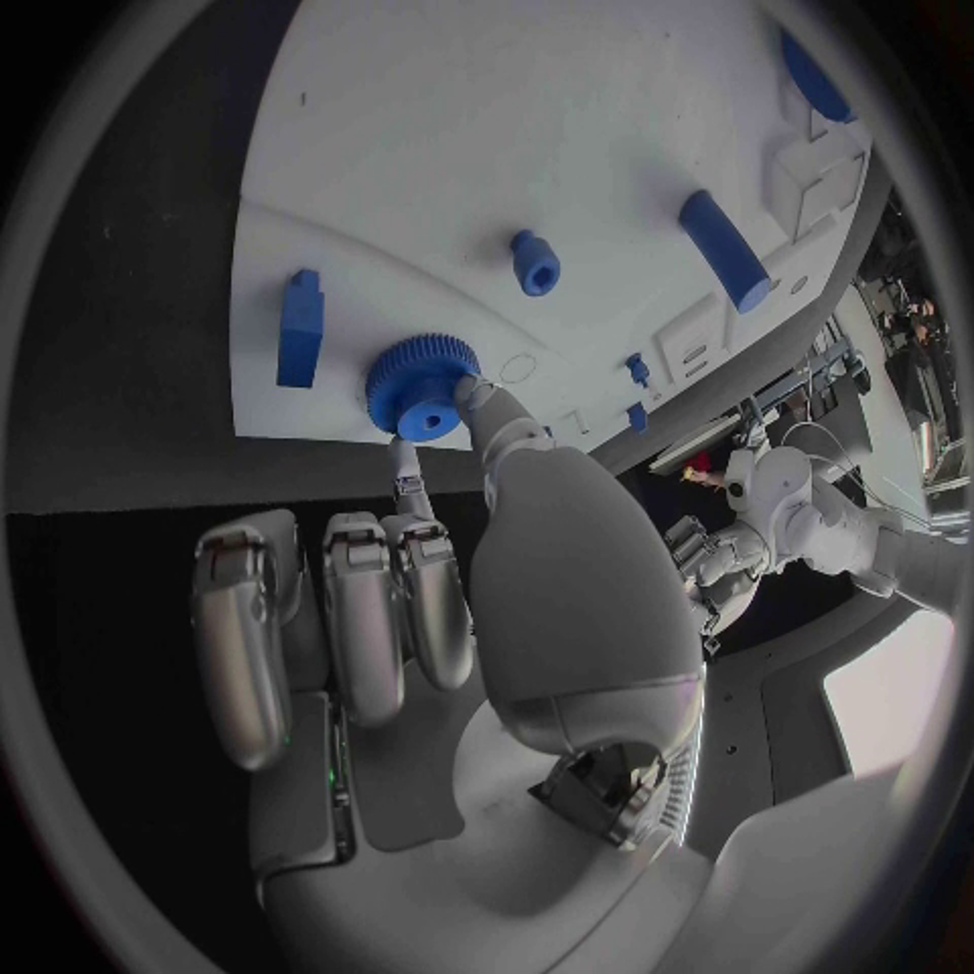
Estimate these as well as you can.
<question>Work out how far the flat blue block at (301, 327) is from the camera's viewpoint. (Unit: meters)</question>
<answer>0.060 m</answer>
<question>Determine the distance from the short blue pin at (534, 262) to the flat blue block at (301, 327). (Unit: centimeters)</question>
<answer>6.6 cm</answer>
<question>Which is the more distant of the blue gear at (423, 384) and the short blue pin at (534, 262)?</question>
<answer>the blue gear</answer>
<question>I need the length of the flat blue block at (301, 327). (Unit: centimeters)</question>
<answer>3.1 cm</answer>
